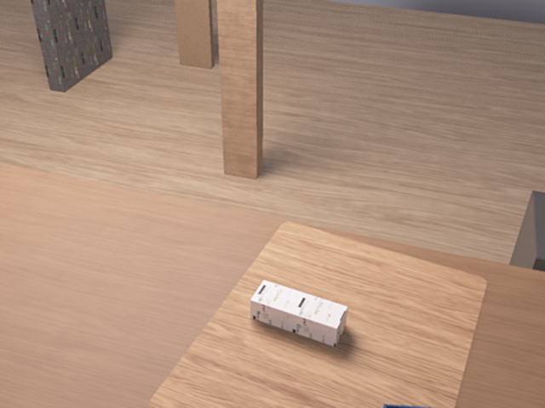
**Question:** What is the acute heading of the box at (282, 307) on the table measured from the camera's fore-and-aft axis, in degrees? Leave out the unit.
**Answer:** 66

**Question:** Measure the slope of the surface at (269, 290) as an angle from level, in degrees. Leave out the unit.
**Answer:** 0

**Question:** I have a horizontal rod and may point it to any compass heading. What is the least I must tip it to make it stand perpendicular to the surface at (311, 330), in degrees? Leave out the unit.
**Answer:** 0

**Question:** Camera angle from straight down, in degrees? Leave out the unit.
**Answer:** 54

